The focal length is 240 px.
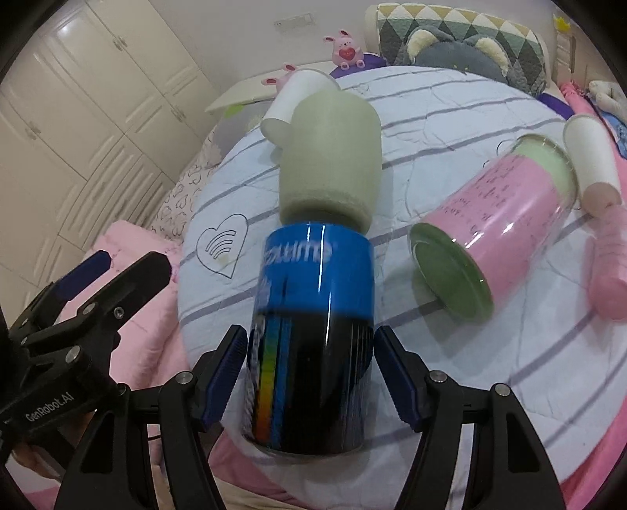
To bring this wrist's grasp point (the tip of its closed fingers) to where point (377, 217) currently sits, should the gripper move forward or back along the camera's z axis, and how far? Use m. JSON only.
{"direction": "forward", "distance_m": 0.045}

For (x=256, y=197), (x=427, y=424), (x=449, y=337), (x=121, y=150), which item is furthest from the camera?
(x=121, y=150)

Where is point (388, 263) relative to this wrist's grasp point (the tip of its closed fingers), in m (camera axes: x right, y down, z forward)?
(0.052, -0.040, 0.027)

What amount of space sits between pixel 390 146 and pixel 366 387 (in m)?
0.203

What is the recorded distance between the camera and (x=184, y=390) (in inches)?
2.56

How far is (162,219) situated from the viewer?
1094mm

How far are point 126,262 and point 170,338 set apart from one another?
41.1 cm

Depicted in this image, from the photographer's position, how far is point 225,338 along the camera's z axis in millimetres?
99

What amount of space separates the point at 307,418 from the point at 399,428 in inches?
2.66

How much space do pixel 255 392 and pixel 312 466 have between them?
7.8cm

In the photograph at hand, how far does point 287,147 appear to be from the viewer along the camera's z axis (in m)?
0.157

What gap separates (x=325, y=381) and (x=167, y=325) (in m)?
0.554

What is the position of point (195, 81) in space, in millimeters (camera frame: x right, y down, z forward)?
(-870, -1437, 1278)

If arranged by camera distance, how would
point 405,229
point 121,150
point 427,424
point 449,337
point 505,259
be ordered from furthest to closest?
1. point 121,150
2. point 405,229
3. point 449,337
4. point 505,259
5. point 427,424

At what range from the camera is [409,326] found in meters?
0.134

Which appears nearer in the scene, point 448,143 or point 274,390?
point 274,390

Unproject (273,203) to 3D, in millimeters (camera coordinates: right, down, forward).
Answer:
(-32, -59, 213)

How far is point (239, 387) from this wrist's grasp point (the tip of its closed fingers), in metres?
0.072

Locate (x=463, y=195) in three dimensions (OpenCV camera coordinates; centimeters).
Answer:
(7.6, -3.6, 9.8)

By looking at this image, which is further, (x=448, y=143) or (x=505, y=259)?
(x=448, y=143)

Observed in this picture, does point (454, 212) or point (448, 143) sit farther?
point (448, 143)

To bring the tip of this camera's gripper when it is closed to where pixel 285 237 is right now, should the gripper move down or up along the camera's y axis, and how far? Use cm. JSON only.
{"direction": "up", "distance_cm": 5.2}

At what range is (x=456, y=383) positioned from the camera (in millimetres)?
66

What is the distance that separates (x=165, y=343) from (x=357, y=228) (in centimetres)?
57.4

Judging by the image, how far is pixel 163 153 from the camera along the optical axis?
1.364m

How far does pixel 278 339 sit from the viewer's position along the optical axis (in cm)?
9.6

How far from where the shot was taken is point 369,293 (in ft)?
0.367
